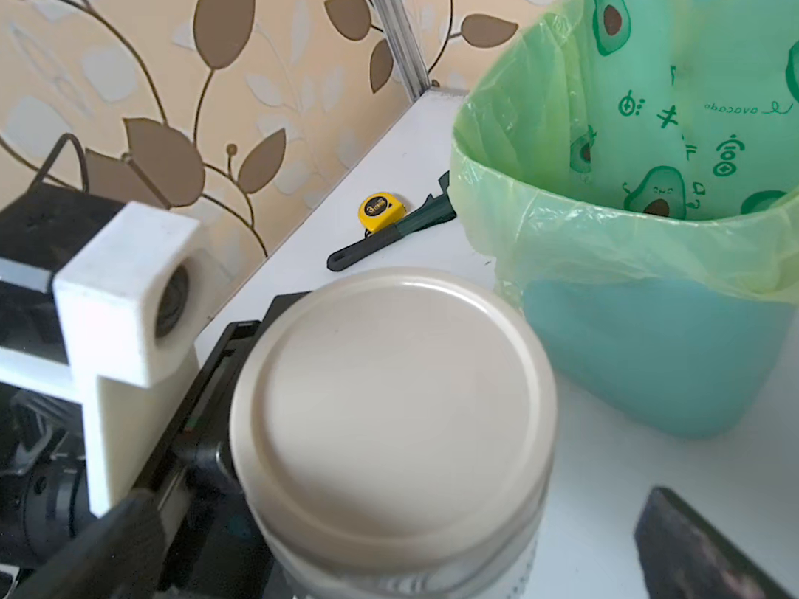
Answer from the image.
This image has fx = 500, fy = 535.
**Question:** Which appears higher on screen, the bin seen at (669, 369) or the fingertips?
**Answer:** the bin seen at (669, 369)

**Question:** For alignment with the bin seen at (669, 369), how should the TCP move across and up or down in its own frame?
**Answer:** 17.9 centimeters right, 13.0 centimeters down

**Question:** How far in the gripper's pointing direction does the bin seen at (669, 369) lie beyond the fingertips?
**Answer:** 19.3 centimeters

